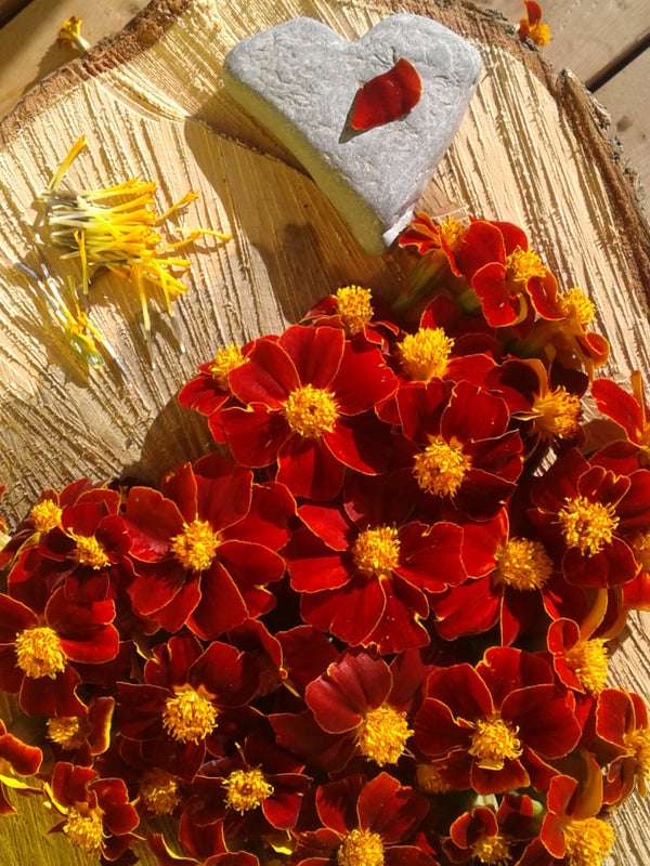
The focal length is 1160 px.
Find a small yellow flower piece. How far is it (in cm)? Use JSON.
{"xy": [382, 735], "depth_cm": 23.7}
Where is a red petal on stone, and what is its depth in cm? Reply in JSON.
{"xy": [388, 96], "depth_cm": 27.2}
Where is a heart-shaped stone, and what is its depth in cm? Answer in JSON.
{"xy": [323, 102], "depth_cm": 27.5}
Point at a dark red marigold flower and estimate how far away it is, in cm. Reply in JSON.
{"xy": [207, 546], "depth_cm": 24.3}
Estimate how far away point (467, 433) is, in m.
0.24
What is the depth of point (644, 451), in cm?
25.9
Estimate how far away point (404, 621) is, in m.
0.24
